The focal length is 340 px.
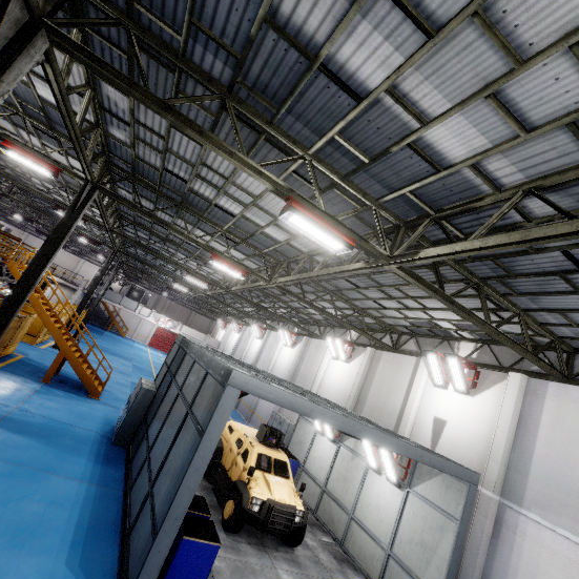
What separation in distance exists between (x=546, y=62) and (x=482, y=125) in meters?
1.08

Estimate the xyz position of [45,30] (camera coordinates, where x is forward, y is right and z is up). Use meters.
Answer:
(5.12, -3.74, 3.98)

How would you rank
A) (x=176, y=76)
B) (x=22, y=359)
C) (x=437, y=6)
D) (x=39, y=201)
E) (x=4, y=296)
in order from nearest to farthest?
(x=437, y=6) < (x=176, y=76) < (x=22, y=359) < (x=39, y=201) < (x=4, y=296)

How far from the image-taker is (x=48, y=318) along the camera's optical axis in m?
16.3

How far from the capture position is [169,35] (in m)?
5.65

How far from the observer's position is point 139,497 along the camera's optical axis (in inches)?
335

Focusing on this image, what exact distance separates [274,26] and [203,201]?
802 centimetres

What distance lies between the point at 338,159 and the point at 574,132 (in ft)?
12.3

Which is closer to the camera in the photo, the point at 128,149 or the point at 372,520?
the point at 128,149

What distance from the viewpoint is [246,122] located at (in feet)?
22.7

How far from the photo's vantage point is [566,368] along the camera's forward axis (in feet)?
34.2

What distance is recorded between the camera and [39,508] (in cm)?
776

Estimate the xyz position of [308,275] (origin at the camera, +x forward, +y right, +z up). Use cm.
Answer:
(1133, 64, 47)

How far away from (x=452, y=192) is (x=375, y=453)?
9534 mm

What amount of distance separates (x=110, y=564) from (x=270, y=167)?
9254 mm

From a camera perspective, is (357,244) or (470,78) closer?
(470,78)

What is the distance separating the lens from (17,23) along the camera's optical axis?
473 cm

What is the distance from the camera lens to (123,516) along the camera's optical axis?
872cm

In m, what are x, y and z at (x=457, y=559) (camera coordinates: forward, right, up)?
(9.10, 4.49, -7.19)

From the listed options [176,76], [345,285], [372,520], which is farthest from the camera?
[345,285]

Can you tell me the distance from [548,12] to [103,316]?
58236 millimetres

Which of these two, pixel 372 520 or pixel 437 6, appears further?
pixel 372 520

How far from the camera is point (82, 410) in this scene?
14.7 metres
